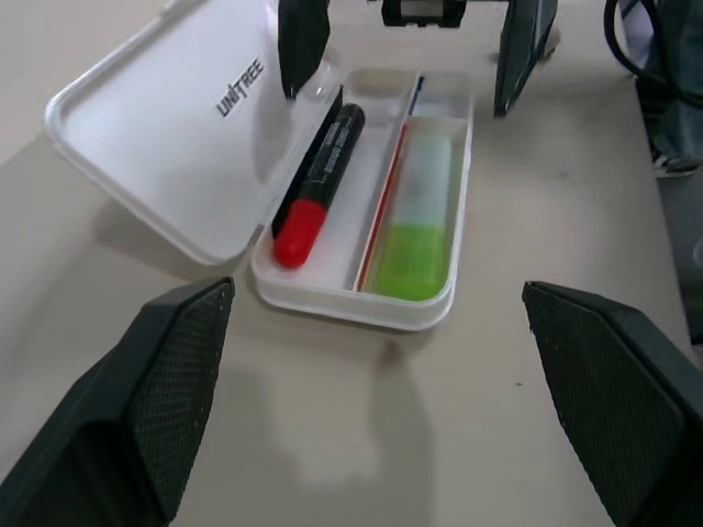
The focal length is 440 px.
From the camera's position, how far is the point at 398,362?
0.542ft

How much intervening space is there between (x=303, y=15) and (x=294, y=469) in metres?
0.179

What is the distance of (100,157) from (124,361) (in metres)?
0.108

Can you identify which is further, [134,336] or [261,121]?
[261,121]

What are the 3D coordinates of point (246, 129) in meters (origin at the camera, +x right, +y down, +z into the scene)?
(-0.049, -0.064, 0.201)

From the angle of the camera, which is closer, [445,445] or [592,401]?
[592,401]

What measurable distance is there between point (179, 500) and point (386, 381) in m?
0.099

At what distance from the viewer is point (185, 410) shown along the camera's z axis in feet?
0.238

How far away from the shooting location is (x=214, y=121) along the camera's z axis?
0.186 meters

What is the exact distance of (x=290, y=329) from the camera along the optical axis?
0.585ft

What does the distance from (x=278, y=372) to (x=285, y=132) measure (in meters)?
0.126

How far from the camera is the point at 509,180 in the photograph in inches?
8.68

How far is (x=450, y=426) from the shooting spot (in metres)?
0.149

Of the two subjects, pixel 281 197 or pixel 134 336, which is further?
pixel 281 197

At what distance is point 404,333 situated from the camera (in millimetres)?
173

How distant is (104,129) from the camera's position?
14.7 cm

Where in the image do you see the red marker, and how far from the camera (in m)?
(320, 177), 0.207 m

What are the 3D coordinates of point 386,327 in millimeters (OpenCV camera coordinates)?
(14, 25, 176)
